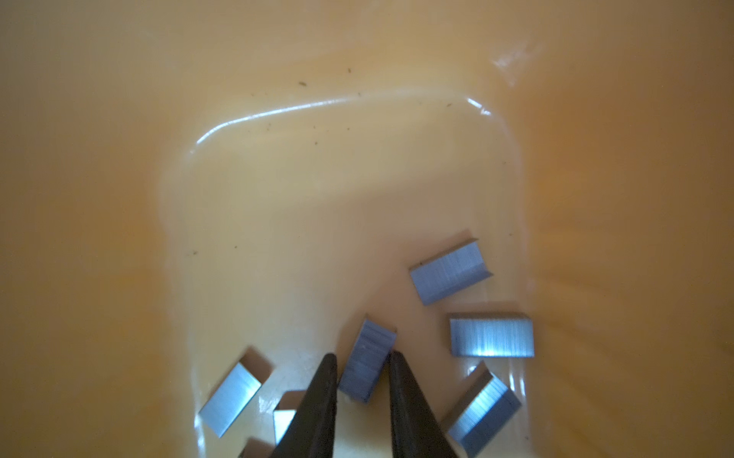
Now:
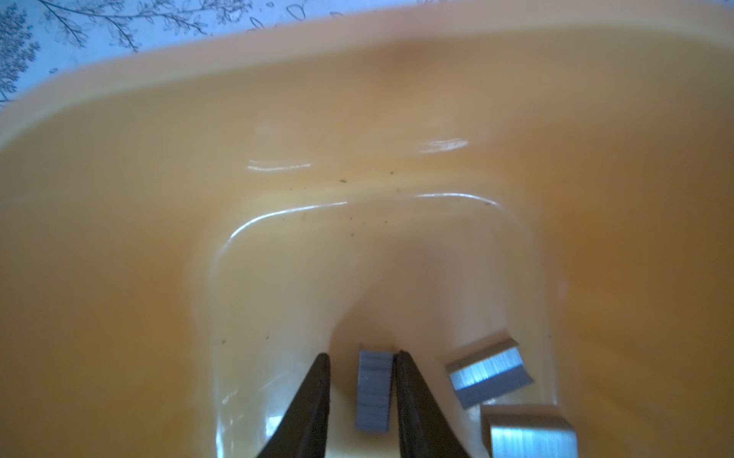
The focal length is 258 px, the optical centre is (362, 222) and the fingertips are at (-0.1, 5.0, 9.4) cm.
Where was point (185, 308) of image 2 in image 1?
[154, 215]
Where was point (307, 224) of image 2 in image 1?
[271, 134]
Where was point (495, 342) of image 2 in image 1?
[457, 243]
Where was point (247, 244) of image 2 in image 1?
[213, 153]
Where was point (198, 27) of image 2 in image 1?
out of view
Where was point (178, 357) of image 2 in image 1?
[149, 261]
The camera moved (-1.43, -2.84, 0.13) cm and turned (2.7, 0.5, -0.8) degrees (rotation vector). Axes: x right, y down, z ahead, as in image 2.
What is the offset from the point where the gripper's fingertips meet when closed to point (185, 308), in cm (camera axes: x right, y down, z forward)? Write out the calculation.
In image 1: (154, 215)
Lens distortion: small
Corrected for the turn = (154, 215) rotated by (-2.7, -0.5, 0.8) degrees = (150, 224)
Disparity in y = 224 - 308 = -84 px
Pixels from centre = 224 - 222 = 2 px
Depth = (focal length × move down - pixels from centre × move ahead) / disparity = (258 × (-2.84) - 2 × 0.13) / (-84) = (-732.72 - 0.26) / (-84) = -732.98 / (-84) = 8.7 cm
Right of the camera ≈ -6.0 cm
Down from the camera ≈ 2.7 cm
From the fingertips = (right, down, depth) - fingertips = (-6.0, 2.7, 8.7) - (-0.1, 5.0, 9.4) = (-5.9, -2.3, -0.7) cm
Between the fingers? no
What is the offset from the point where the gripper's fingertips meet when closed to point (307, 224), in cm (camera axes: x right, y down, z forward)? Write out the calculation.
In image 1: (271, 134)
Lens distortion: small
Corrected for the turn = (271, 134) rotated by (-2.7, -0.5, 0.8) degrees = (271, 146)
Disparity in y = 146 - 224 = -78 px
Pixels from centre = 146 - 222 = -76 px
Depth = (focal length × move down - pixels from centre × move ahead) / disparity = (258 × (-2.84) - (-76) × 0.13) / (-78) = (-732.72 - (-9.88)) / (-78) = -722.84 / (-78) = 9.3 cm
Right of the camera = (x - centre x) × depth / focal length = (307 - 362) × 9.3 / 258 = -2.0 cm
Down from the camera = (y - centre y) × depth / focal length = (224 - 222) × 9.3 / 258 = 0.1 cm
From the fingertips = (right, down, depth) - fingertips = (-2.0, 0.1, 9.3) - (-0.1, 5.0, 9.4) = (-1.9, -4.9, -0.1) cm
Between the fingers? no
